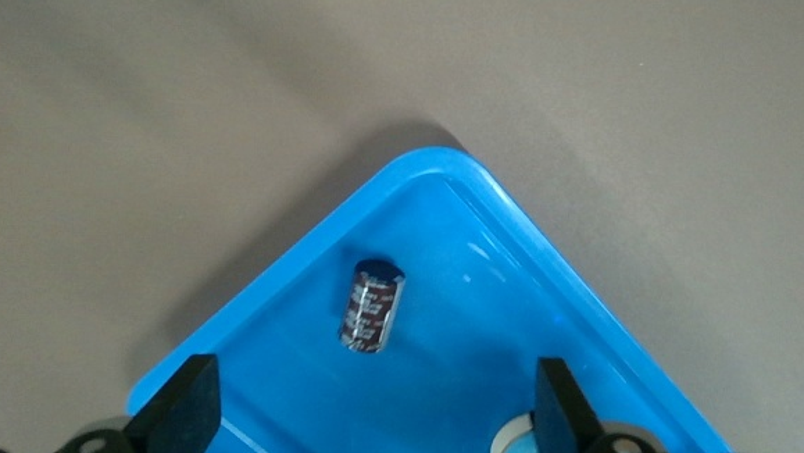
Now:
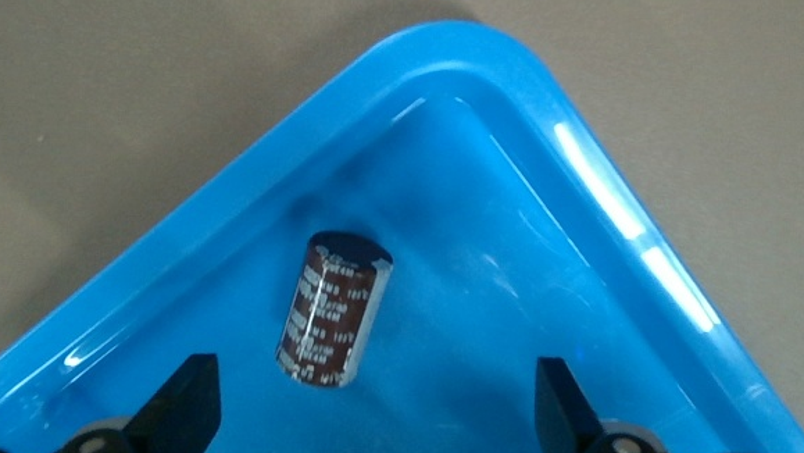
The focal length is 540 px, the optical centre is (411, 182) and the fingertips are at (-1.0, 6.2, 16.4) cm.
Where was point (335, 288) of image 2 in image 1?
[374, 296]
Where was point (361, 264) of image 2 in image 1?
[388, 281]
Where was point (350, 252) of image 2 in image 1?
[380, 272]
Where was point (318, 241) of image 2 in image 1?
[361, 267]
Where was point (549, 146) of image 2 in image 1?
[492, 210]
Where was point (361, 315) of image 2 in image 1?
[389, 310]
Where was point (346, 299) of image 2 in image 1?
[381, 301]
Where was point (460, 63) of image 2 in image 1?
[436, 169]
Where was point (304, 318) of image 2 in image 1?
[356, 314]
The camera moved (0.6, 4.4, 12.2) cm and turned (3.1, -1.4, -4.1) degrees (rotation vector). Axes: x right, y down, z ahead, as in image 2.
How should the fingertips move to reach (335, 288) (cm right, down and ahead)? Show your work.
In image 1: (374, 296)
Lens distortion: small
With the camera's turn undone = (374, 296) rotated by (-3.1, 1.4, 4.1) degrees = (378, 324)
Disparity in x = 378 − 335 = 43 px
Pixels from centre = 378 − 411 = -33 px
Depth = (focal length × move right − pixels from centre × move ahead) ÷ disparity = (540 × 0.6 − (-33) × 12.2) ÷ 43 = (324 − (-402.6)) ÷ 43 = 726.6 ÷ 43 = 16.9 cm
Right of the camera = (x − centre x) × depth ÷ focal length = (335 − 411) × 16.9 ÷ 540 = -2.4 cm
Down from the camera = (y − centre y) × depth ÷ focal length = (288 − 182) × 16.9 ÷ 540 = 3.3 cm
From the fingertips = (right, down, depth) − fingertips = (-2.4, 3.3, 16.9) − (-1.0, 6.2, 16.4) = (-1.4, -2.9, 0.5) cm
Between the fingers? no
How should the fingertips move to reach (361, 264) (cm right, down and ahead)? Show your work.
In image 1: (388, 281)
Lens distortion: small
With the camera's turn undone = (388, 281) rotated by (-3.1, 1.4, 4.1) degrees = (393, 310)
Disparity in y = 310 − 264 = 46 px
Pixels from centre = 310 − 182 = 128 px
Depth = (focal length × move down − pixels from centre × move ahead) ÷ disparity = (540 × 4.4 − 128 × 12.2) ÷ 46 = (2376 − 1561.6) ÷ 46 = 814.4 ÷ 46 = 17.7 cm
Right of the camera = (x − centre x) × depth ÷ focal length = (361 − 411) × 17.7 ÷ 540 = -1.6 cm
Down from the camera = (y − centre y) × depth ÷ focal length = (264 − 182) × 17.7 ÷ 540 = 2.7 cm
From the fingertips = (right, down, depth) − fingertips = (-1.6, 2.7, 17.7) − (-1.0, 6.2, 16.4) = (-0.6, -3.5, 1.3) cm
Between the fingers? no
